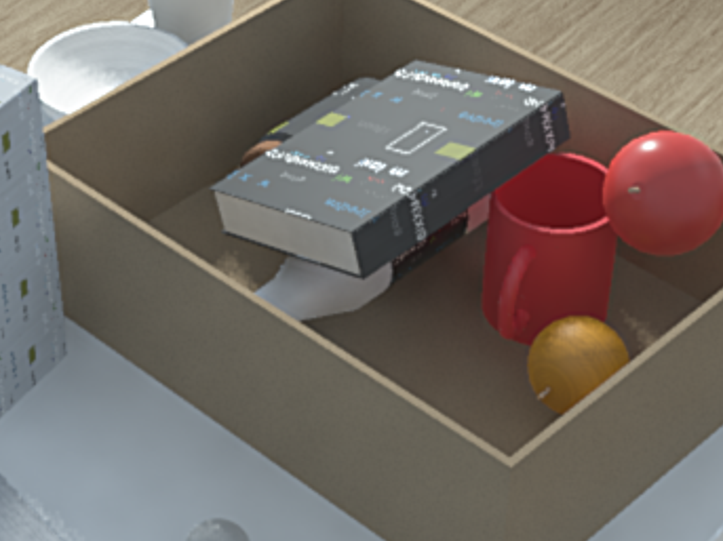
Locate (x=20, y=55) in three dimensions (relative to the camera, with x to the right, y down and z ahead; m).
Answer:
(-0.496, -0.313, 2.911)

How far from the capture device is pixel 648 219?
1.185 metres

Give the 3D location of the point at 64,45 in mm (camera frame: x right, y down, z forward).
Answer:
(-219, -166, 1477)

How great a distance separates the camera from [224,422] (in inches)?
48.03

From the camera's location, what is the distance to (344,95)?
1.357 metres

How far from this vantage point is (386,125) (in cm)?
127.2

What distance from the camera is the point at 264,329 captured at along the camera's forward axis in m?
1.138

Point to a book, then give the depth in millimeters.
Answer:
(391, 167), 1220 millimeters

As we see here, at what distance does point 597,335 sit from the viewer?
47.29 inches

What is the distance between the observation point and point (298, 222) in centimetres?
119.8

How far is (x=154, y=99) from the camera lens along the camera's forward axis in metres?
1.318
